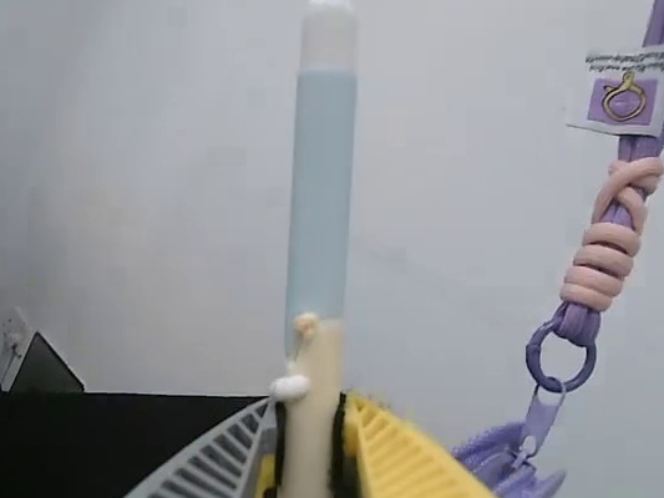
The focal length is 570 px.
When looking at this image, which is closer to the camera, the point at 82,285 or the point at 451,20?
the point at 451,20

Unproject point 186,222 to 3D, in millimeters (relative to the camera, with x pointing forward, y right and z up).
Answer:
(1116, -287, 53)

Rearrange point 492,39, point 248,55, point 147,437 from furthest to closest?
1. point 248,55
2. point 492,39
3. point 147,437

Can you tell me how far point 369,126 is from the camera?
886 millimetres

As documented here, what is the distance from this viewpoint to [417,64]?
0.849 metres

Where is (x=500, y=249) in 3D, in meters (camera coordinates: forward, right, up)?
(0.732, 0.217, -0.001)

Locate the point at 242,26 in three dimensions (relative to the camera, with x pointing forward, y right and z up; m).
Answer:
(1.111, -0.174, 0.431)

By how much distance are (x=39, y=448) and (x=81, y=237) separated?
3.242ft

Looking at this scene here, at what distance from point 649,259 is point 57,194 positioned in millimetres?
1317

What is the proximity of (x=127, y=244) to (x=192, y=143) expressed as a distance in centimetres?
26.9

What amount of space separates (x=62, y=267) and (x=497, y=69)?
109.2cm

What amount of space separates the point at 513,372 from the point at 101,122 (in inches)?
43.94

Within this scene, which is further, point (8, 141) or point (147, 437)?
point (8, 141)

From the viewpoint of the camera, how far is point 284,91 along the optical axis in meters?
1.009

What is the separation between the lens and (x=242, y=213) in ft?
3.366

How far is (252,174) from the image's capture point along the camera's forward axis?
1025 millimetres

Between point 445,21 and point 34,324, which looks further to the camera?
point 34,324

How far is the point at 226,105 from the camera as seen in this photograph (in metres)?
1.101

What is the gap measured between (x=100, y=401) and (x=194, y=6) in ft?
3.122

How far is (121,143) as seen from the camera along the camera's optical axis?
1.297 meters

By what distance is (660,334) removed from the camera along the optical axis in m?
0.629

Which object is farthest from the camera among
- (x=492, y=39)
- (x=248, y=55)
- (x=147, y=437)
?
(x=248, y=55)

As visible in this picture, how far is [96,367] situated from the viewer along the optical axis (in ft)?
4.006
